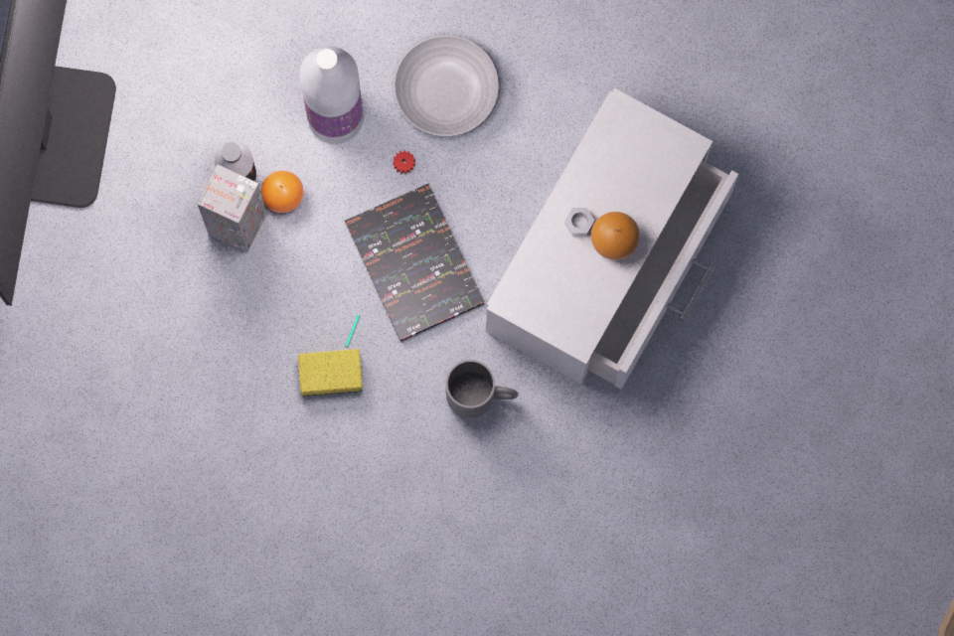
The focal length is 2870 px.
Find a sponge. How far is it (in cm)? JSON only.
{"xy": [330, 372], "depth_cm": 439.2}
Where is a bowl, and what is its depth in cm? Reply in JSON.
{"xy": [445, 85], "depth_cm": 451.6}
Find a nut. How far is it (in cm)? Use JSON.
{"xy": [574, 230], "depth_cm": 428.2}
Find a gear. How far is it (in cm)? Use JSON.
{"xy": [403, 158], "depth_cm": 447.8}
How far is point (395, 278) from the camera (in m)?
4.442
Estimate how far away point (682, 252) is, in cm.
433.9
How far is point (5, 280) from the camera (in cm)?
424.5
